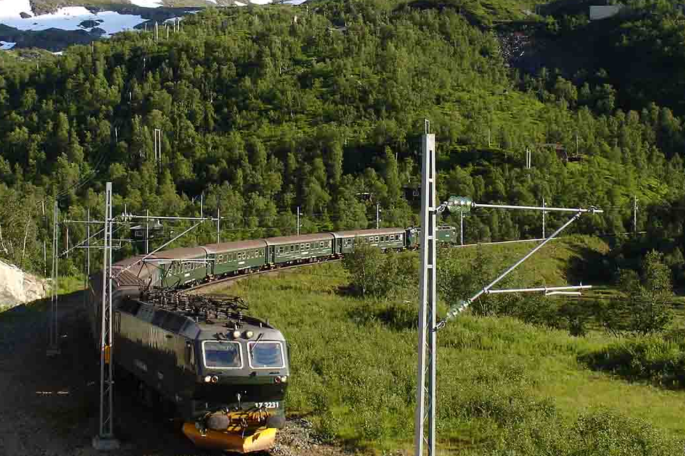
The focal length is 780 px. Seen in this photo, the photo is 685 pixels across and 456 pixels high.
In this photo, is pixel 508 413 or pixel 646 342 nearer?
pixel 508 413

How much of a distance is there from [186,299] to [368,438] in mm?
7061

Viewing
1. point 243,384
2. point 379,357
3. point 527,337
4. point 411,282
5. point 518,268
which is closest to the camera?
point 243,384

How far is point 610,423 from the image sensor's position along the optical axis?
2088 cm

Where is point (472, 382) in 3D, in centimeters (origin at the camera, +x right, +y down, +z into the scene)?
(425, 508, 2627)

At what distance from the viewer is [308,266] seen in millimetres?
57812

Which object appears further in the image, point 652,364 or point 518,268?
point 518,268

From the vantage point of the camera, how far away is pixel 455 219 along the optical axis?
80.5m

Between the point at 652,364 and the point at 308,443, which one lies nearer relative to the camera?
the point at 308,443

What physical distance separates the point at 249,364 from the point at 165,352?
3.18 m

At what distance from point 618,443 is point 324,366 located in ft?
36.1

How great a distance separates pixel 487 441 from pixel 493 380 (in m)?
6.74

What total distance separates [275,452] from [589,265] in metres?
60.9

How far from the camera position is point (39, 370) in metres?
30.4

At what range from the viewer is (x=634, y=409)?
2469cm

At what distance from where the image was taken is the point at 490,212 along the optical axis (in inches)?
3186

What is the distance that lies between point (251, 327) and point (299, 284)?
1240 inches

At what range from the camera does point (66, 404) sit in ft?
81.6

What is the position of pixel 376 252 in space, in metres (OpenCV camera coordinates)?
(2.23, 1.66, 52.43)

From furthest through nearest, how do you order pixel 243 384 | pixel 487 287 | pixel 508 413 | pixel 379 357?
pixel 379 357 > pixel 508 413 > pixel 243 384 > pixel 487 287

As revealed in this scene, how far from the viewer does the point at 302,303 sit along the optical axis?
41.3 m

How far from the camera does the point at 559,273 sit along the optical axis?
71786 millimetres

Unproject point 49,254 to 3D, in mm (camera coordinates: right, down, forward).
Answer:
(-29790, 2776, 76865)
